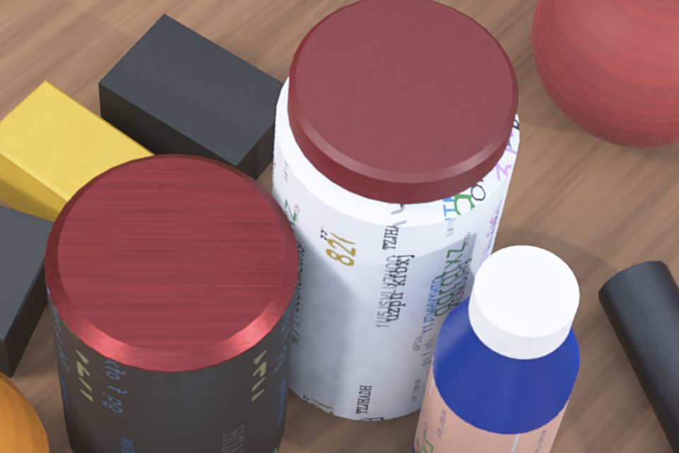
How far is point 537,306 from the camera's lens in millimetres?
525

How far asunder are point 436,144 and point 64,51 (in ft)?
0.788

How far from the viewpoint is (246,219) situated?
1.790 feet

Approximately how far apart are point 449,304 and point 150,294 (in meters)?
0.099

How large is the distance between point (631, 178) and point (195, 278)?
0.736ft

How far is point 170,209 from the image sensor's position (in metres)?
0.546

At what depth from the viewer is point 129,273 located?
533mm

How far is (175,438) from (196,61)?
0.174 meters

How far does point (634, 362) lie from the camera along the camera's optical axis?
2.093 feet

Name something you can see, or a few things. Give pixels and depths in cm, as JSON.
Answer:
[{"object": "bottle", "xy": [503, 359], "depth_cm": 53.4}, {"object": "block", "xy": [192, 99], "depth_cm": 67.1}]

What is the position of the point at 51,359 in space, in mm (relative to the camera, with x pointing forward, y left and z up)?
(640, 100, -46)

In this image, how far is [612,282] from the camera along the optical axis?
0.647 m

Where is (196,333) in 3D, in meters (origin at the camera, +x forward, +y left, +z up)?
(0.524, 0.041, -0.030)

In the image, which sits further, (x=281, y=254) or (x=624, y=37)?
(x=624, y=37)

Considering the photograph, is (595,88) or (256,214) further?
(595,88)

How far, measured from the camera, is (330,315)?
1.887 feet

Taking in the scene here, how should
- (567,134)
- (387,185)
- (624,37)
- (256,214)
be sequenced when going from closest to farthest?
(387,185), (256,214), (624,37), (567,134)

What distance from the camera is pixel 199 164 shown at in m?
0.555
